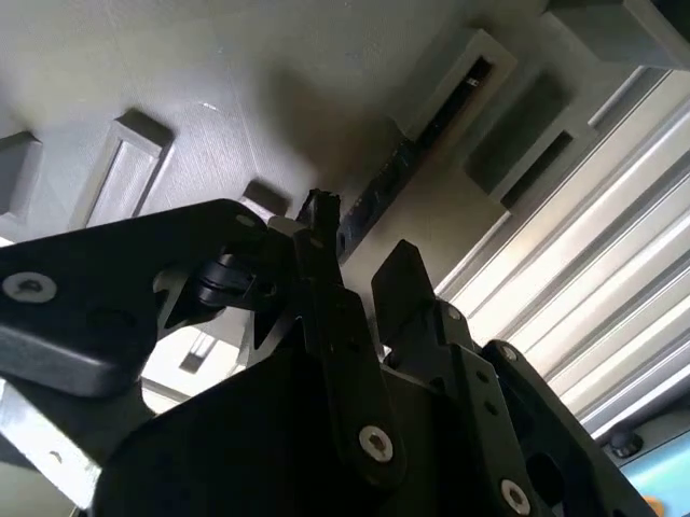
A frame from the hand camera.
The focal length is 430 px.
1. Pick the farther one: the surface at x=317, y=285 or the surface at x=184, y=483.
The surface at x=317, y=285.
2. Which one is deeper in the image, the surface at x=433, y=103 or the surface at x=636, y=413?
The surface at x=636, y=413.
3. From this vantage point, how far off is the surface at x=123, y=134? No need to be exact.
Roughly 139 mm.
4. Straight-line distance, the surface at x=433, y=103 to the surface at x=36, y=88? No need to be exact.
Roughly 128 mm.
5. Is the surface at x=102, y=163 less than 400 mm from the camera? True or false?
True.
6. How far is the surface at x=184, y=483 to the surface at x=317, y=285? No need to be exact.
Roughly 47 mm.
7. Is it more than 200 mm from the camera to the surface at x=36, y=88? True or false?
False.
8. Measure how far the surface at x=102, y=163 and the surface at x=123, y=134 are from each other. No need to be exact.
Roughly 14 mm.
